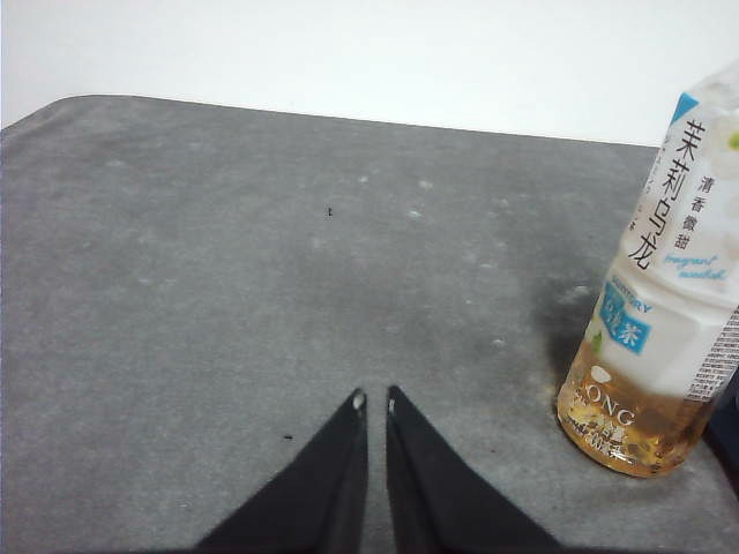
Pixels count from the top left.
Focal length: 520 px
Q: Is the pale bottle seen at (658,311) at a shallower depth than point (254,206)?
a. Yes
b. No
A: a
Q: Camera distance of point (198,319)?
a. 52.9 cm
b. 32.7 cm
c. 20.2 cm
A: b
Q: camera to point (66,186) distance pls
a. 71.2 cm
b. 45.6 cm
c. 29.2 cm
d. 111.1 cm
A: b
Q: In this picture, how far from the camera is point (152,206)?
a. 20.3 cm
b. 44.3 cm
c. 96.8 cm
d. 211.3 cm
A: b
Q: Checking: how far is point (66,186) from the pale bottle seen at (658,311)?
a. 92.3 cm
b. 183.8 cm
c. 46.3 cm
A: c
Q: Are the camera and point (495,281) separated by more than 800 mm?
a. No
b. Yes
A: a
